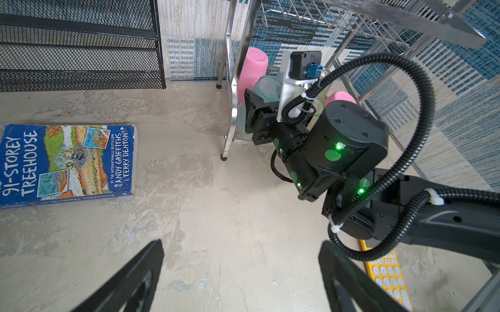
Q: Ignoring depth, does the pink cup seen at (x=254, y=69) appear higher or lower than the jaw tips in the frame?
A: Higher
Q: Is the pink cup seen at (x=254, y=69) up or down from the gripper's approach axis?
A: Up
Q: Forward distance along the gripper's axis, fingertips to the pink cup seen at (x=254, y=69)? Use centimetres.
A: Around 35 centimetres
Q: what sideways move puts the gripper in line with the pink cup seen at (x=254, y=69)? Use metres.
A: Right 0.04 metres
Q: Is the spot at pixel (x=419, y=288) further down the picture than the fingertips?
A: Yes
